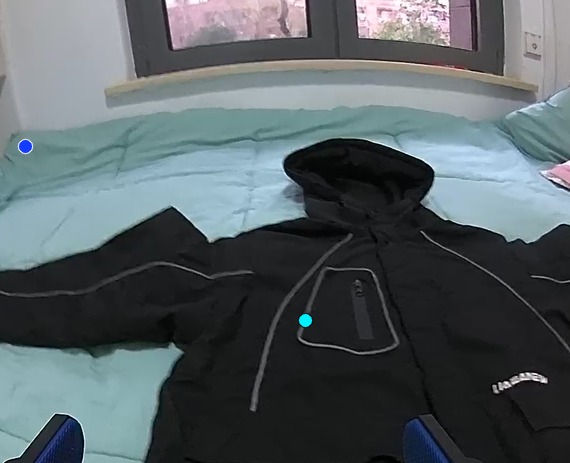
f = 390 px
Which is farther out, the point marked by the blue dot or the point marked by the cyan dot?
The point marked by the blue dot.
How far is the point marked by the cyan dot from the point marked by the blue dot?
Approximately 99.4 cm.
